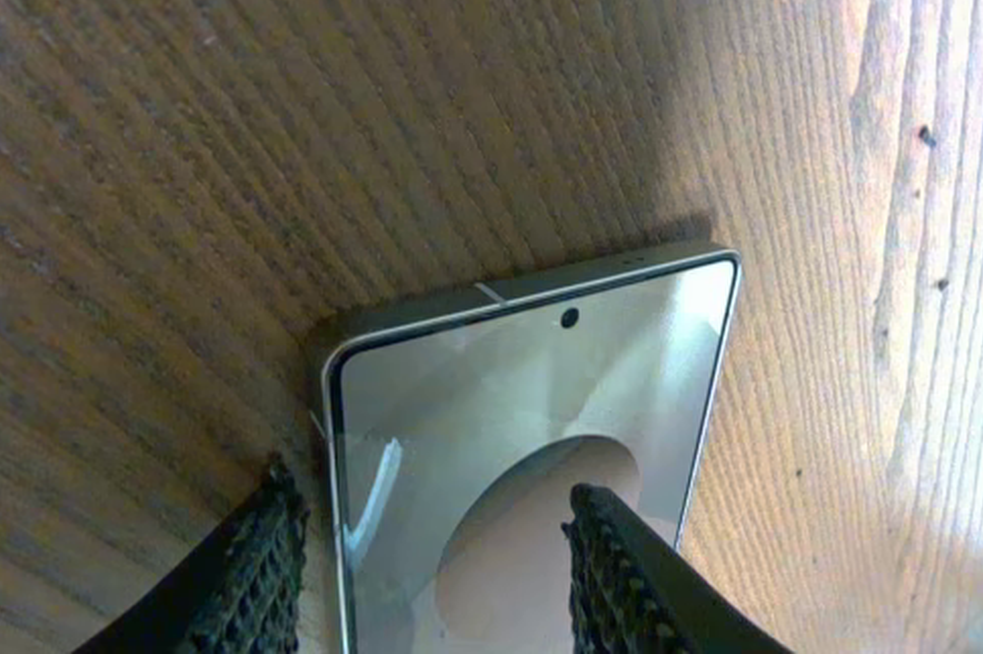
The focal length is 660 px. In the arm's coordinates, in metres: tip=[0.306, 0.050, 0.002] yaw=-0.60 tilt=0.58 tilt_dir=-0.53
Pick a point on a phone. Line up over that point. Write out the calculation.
Phone: pixel (496, 372)
Spot straight below the gripper: (426, 498)
Gap right in the picture ≈ 0.011 m
Gap up in the picture ≈ 0.019 m
Picture right, in the arm's axes = (cos(yaw), sin(yaw)) = (cos(-0.60), sin(-0.60)) = (0.825, -0.565)
Picture up, in the arm's axes = (-sin(yaw), cos(yaw)) = (0.565, 0.825)
Move = gap right × picture right + gap up × picture up = 0.011 × (0.825, -0.565) + 0.019 × (0.565, 0.825) = (0.020, 0.009) m
Goal = tip + move = (0.306, 0.050) + (0.020, 0.009) = (0.326, 0.059) m
Length of the move = √(0.020² + 0.009²) = 0.022 m
Lined up to begin with (within 0.02 m)? 0.022 ≥ 0.02, so no
